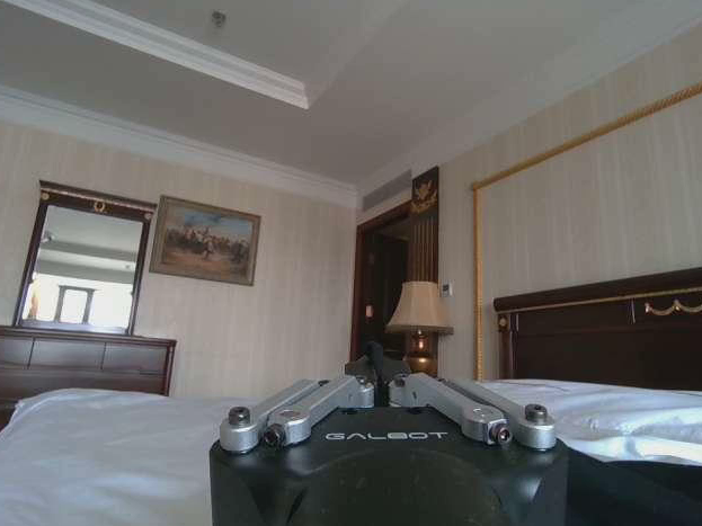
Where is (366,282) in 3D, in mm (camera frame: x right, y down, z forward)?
(145, 178, 4088)

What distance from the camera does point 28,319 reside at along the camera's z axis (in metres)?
2.814

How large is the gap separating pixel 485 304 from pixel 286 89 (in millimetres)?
1923

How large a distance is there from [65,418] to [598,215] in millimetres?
2265

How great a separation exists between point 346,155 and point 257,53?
1.229m

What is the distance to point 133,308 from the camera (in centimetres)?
312.2

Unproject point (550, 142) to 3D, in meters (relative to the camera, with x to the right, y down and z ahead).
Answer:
(1.119, -0.676, 2.495)

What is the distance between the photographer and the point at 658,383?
177.3 cm

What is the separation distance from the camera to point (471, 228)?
291.9cm

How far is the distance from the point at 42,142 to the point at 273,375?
238.9 cm

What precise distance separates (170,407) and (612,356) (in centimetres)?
183.0

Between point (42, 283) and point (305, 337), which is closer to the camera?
point (42, 283)

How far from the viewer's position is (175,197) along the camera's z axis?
3466 millimetres

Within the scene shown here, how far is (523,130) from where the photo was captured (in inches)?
105.56

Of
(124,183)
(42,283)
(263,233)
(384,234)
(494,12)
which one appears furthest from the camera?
(384,234)

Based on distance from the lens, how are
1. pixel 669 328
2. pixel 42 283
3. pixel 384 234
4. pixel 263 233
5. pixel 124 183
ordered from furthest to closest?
1. pixel 384 234
2. pixel 263 233
3. pixel 124 183
4. pixel 42 283
5. pixel 669 328

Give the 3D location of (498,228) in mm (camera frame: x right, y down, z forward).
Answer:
(898, -212, 2711)

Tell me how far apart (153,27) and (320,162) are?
5.517 feet

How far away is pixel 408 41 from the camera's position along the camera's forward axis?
2464mm

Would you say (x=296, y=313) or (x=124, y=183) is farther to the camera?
(x=296, y=313)

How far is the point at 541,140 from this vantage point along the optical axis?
8.375 feet

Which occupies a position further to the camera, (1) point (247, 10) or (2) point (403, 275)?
(2) point (403, 275)

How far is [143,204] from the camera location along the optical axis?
3269mm
